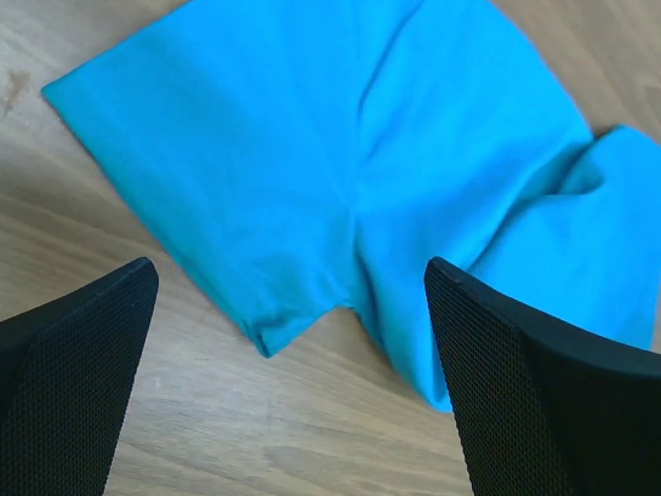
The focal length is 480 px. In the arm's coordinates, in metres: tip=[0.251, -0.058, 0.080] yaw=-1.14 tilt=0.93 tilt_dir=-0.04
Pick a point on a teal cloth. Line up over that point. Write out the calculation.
Teal cloth: at (337, 120)
Going straight down, the gripper lands at: (216, 245)
Error right in the image: about 0.061 m
Error up in the image: about 0.056 m
Image right, in the arm's axes = (cos(yaw), sin(yaw)) = (cos(-1.14), sin(-1.14)) = (0.418, -0.909)
Image up, in the arm's axes = (-sin(yaw), cos(yaw)) = (0.909, 0.418)
Move = error right * image right + error up * image up = 0.061 * (0.418, -0.909) + 0.056 * (0.909, 0.418) = (0.076, -0.032) m
New position = tip + move = (0.251, -0.058) + (0.076, -0.032) = (0.327, -0.090) m
Distance to move = sqrt(0.076^2 + (-0.032)^2) = 0.082 m
Lined up to begin with (within 0.02 m)? 0.082 >= 0.02, so no
